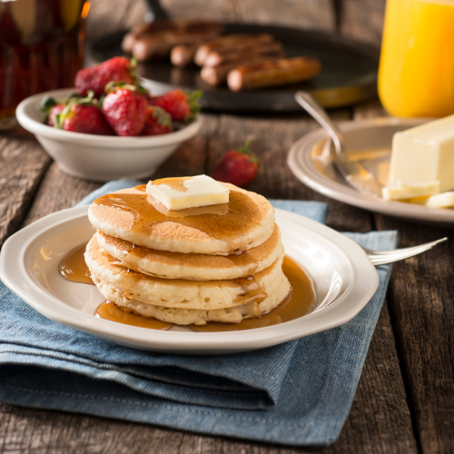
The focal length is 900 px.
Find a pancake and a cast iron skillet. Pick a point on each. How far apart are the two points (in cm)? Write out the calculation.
Pancake: pixel (193, 312), depth: about 48.6 cm
Cast iron skillet: pixel (328, 85), depth: about 88.1 cm
Offset across the image: about 22.0 cm
Depth offset = 88.1 - 48.6 = 39.5 cm
Total distance = sqrt(offset across the image^2 + depth offset^2) = sqrt(22.0^2 + 39.5^2) = 45.2 cm
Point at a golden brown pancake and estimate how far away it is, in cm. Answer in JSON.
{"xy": [181, 286], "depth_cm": 47.9}
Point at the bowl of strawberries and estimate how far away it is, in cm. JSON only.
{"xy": [109, 123], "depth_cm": 66.7}
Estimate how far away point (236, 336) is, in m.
0.449
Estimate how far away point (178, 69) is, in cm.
91.1
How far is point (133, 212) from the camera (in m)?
0.494
